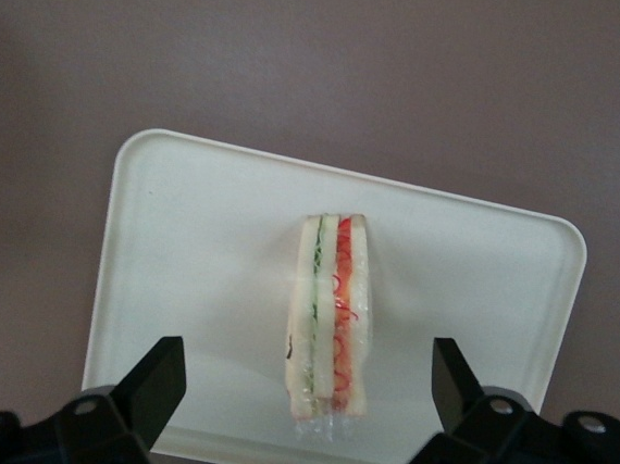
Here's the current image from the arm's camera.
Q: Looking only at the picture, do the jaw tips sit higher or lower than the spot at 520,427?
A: higher
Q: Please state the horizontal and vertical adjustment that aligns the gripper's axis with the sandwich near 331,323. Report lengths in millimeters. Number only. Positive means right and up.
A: [4, -47]
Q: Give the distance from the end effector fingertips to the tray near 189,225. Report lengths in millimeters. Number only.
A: 208
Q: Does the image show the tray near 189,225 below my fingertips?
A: no
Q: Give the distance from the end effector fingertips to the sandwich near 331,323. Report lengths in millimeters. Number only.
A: 131
